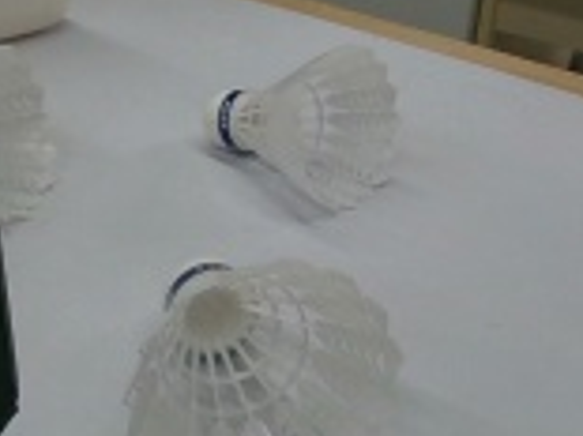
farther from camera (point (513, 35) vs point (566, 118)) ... point (513, 35)
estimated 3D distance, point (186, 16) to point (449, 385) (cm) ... 35.5
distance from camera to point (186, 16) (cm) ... 51.9
